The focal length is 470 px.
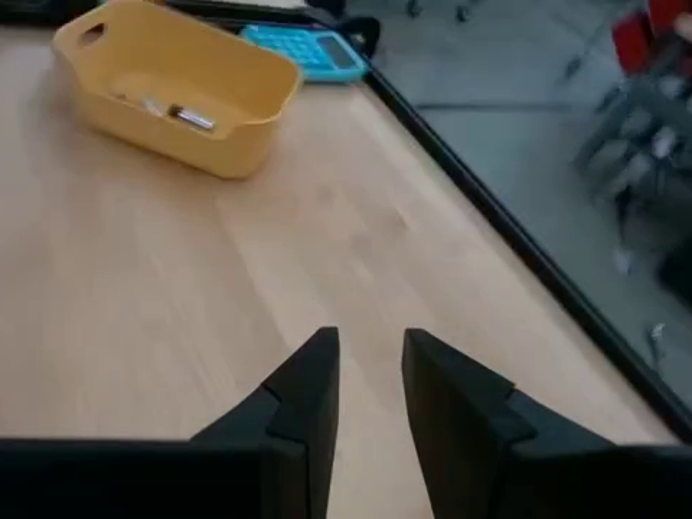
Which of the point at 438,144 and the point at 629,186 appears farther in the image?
the point at 629,186

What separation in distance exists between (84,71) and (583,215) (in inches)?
89.31

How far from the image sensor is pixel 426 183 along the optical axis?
542mm

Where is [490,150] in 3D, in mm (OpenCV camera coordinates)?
(724, -545, 2369)

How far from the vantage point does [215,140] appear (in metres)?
0.41

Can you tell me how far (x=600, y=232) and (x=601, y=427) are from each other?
206.1 centimetres

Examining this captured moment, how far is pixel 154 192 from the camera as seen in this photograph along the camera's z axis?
15.74 inches

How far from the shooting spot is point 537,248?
0.50 m

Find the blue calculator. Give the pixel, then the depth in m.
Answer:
(306,51), 0.617 m

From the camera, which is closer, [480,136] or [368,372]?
[368,372]

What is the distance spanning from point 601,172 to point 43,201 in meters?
2.81

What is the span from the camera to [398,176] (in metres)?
0.53

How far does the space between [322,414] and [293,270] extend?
0.33 meters

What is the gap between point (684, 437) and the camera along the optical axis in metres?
0.41

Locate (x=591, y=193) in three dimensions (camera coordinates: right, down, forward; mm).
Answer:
(1243, -332, 2402)

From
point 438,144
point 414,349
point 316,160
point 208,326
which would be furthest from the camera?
point 438,144

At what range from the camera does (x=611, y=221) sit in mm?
2292

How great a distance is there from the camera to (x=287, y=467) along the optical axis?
4.5 cm
